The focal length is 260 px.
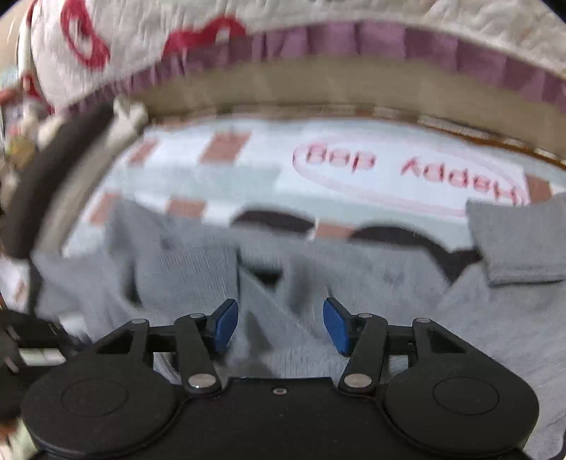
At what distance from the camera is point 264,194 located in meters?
0.276

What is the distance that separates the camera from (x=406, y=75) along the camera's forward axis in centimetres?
23.9

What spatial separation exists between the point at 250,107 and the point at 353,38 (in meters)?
0.209

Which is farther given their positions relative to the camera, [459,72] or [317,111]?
[317,111]

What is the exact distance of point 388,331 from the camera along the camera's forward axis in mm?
84

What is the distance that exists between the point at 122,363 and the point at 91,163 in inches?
20.16

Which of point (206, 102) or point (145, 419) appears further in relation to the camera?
point (206, 102)

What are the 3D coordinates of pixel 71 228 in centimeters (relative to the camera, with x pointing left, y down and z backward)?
(39.4, -2.9, -38.0)

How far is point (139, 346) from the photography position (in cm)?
6.5

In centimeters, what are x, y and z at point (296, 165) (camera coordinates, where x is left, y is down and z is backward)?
(-1.8, -8.8, -28.6)

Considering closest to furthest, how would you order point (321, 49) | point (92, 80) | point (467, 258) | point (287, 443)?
point (287, 443)
point (467, 258)
point (321, 49)
point (92, 80)

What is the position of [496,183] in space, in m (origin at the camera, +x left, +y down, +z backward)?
(-0.230, -0.065, -0.204)

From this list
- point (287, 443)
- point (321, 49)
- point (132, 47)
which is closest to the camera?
point (287, 443)

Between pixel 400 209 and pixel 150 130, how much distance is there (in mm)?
511

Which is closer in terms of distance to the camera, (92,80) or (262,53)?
(262,53)

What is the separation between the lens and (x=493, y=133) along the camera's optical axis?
0.233m

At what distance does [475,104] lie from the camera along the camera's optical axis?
21.8 cm

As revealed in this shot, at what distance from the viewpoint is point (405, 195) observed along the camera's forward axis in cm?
22.8

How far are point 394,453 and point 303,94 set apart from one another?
39.0 centimetres

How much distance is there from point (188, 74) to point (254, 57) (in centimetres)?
13.3

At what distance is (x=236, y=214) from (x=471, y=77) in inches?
12.36

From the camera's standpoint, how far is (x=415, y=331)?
7.9 centimetres

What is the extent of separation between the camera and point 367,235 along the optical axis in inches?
8.51
